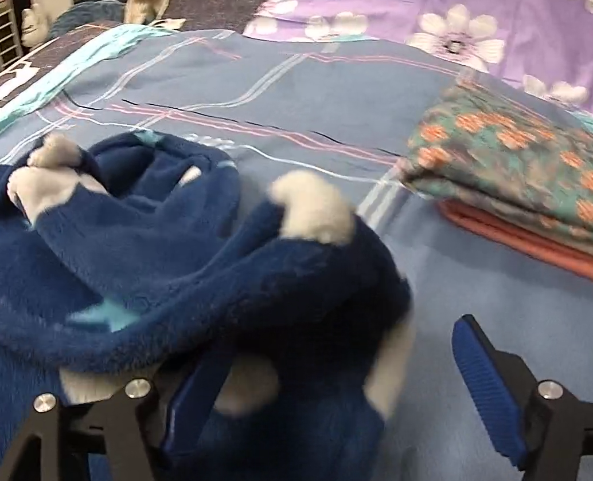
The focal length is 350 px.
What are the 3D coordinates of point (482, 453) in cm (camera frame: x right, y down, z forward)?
(8.1, 10.0, 12.3)

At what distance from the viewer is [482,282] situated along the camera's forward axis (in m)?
0.19

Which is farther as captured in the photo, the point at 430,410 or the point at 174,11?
the point at 174,11

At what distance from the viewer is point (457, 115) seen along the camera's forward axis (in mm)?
221

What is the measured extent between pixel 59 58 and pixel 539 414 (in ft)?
3.41

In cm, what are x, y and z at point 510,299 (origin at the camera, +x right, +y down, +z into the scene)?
(12.6, 3.7, 18.0)

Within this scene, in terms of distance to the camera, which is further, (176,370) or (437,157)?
(437,157)

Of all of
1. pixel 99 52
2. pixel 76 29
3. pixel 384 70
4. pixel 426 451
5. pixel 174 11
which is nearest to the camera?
pixel 426 451

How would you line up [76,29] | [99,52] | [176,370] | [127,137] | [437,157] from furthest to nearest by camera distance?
[76,29] > [99,52] > [127,137] > [437,157] > [176,370]

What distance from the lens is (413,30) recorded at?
0.75 m

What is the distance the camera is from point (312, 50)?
64.7 centimetres

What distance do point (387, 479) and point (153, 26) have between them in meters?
1.46

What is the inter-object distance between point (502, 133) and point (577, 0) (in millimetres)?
836

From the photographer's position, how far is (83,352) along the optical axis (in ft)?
0.31

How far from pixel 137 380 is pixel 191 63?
0.72 m

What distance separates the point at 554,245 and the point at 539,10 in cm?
81.5

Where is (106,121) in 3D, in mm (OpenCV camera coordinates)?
(-270, -160, 421)

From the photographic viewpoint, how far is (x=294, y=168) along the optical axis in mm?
295

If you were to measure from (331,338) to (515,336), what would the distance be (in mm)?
109

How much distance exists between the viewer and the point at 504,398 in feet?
0.22

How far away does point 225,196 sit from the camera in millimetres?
216

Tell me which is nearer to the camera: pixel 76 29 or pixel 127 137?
pixel 127 137

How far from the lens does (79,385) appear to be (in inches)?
3.74
